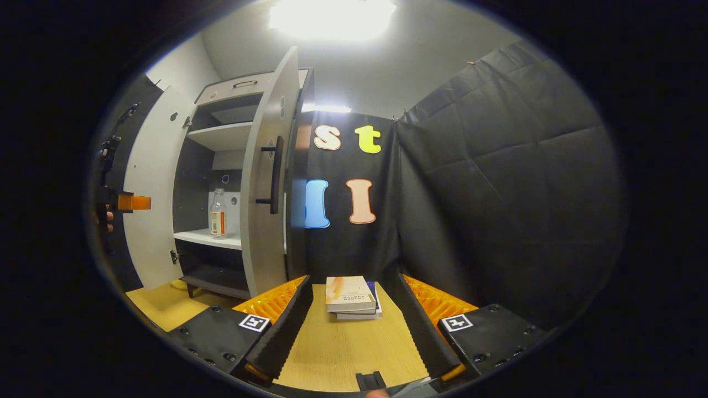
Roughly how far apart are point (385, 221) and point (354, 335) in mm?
821

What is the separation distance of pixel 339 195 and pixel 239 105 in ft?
2.594

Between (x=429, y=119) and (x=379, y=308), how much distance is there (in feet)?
3.787

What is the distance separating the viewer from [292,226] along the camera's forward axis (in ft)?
1.621

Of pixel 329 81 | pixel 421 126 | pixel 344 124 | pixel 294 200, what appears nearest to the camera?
pixel 294 200

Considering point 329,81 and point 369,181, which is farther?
point 329,81

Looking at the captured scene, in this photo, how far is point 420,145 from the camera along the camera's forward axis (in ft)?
3.229

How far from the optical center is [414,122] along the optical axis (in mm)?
1040

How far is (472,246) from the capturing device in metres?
0.620

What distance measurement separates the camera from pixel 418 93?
4.457 ft

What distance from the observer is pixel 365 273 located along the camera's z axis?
103.0 cm

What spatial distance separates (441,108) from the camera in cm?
77.4

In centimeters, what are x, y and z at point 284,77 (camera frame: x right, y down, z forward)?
(-16.1, -33.1, 28.2)

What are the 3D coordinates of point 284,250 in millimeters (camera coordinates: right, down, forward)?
(-200, 157, 465)

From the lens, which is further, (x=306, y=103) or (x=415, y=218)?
(x=415, y=218)

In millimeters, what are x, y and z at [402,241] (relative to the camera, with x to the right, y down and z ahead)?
(324, 287, 1102)

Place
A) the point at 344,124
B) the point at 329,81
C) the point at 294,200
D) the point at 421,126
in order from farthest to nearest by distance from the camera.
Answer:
the point at 329,81 > the point at 344,124 > the point at 421,126 > the point at 294,200

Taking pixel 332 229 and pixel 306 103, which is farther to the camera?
pixel 332 229

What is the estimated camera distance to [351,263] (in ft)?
3.296

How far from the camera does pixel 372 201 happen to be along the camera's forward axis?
111.0cm

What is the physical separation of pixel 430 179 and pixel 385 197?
0.342 metres

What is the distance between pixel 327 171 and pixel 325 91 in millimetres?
956

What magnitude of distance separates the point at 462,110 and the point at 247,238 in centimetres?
100.4
